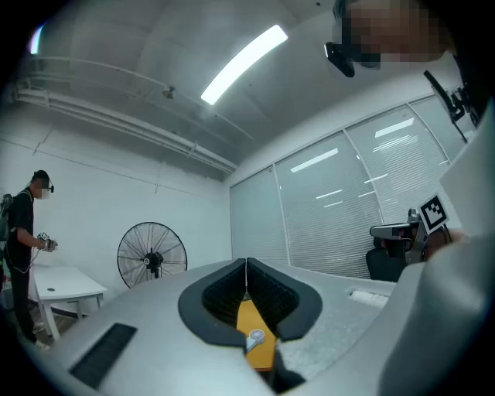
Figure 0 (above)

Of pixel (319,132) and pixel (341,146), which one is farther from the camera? pixel (319,132)
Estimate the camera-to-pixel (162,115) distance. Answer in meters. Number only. 1.86
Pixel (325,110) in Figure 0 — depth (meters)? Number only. 1.36
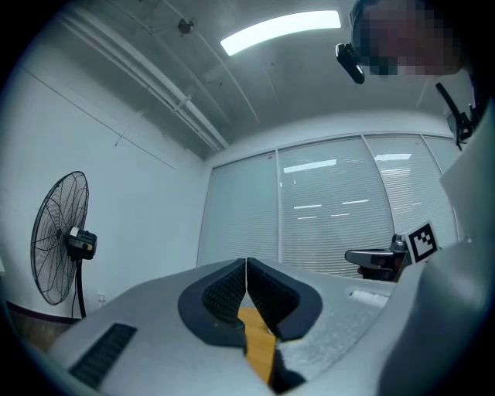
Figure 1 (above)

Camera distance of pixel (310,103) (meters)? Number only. 1.55
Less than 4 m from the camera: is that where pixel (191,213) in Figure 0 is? Yes.
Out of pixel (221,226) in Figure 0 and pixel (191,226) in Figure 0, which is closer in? pixel (191,226) in Figure 0
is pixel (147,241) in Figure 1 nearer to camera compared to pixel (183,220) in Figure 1 Yes.
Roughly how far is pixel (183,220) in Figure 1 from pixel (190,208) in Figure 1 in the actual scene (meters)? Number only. 0.22
